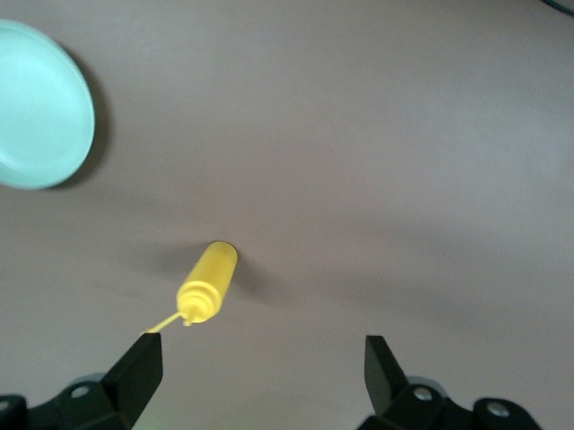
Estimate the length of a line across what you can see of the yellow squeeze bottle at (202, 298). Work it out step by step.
Actual span ≈ 4.9 cm
Edge pixels: (183, 284), (219, 310)
Apparent span = √((219 − 183)² + (310 − 284)²) = 44 px
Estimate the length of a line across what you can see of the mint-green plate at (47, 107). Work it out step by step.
Actual span ≈ 18.5 cm
Edge pixels: (47, 37), (47, 186)
Apparent span = 186 − 37 = 149 px
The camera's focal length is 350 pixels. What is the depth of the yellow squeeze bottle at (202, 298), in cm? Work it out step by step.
Depth = focal length × actual span ÷ apparent span = 350 × 4.9 ÷ 44 = 39.0 cm
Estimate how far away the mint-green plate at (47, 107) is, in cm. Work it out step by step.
Depth = focal length × actual span ÷ apparent span = 350 × 18.5 ÷ 149 = 43.5 cm
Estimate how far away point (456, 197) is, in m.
0.48
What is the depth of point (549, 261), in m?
0.50
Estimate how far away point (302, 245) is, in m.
0.50
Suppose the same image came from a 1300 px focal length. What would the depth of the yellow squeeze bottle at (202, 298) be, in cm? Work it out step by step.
Depth = focal length × actual span ÷ apparent span = 1300 × 4.9 ÷ 44 = 144.8 cm
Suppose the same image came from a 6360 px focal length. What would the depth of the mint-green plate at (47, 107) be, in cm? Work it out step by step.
Depth = focal length × actual span ÷ apparent span = 6360 × 18.5 ÷ 149 = 789.7 cm
